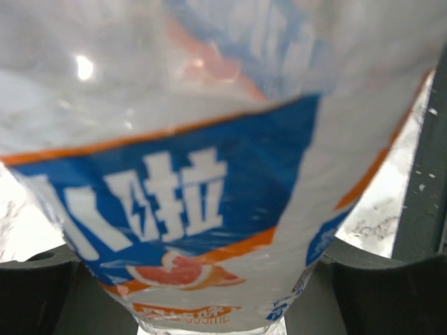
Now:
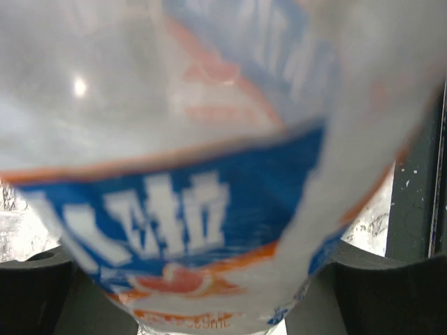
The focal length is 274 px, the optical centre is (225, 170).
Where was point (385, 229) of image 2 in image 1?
[392, 234]
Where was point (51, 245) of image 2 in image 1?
[28, 212]
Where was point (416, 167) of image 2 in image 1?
[433, 171]
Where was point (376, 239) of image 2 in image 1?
[382, 243]
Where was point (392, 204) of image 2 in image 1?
[404, 207]
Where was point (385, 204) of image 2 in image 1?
[395, 206]
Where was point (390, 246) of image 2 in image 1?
[396, 252]
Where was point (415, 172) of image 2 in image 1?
[431, 175]
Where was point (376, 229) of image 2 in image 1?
[382, 232]
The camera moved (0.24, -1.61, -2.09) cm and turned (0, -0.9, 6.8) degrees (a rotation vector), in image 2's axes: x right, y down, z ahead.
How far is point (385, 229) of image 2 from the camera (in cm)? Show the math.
In image 1: (392, 234)
Lens distortion: small
Corrected for the turn = (392, 234) rotated by (0, 0.9, -6.8) degrees = (404, 214)
Shift in x = 404 - 385 = 19 px
Pixels from centre = 404 - 225 = 179 px
Depth = (focal length * move right - pixels from centre * move ahead) / shift = (274 * 0.24 - 179 * (-2.09)) / 19 = (65.76 - (-374.11)) / 19 = 439.87 / 19 = 23.2 cm
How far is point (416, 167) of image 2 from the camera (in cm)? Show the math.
In image 1: (433, 171)
Lens distortion: small
Corrected for the turn = (433, 171) rotated by (0, 0.9, -6.8) degrees = (438, 146)
Shift in x = 438 - 416 = 22 px
Pixels from centre = 438 - 225 = 213 px
Depth = (focal length * move right - pixels from centre * move ahead) / shift = (274 * 0.24 - 213 * (-2.09)) / 22 = (65.76 - (-445.17)) / 22 = 510.93 / 22 = 23.2 cm
